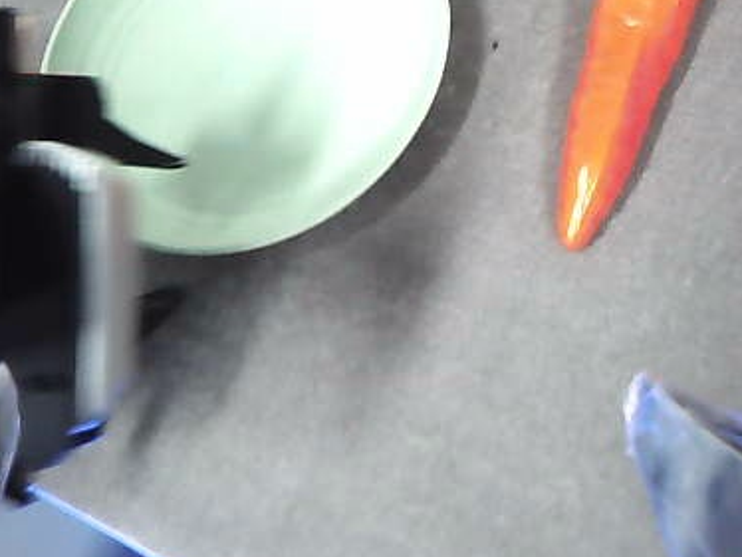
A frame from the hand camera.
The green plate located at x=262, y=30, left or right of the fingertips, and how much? left by 0.032 metres
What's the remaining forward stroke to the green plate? 0.326 metres
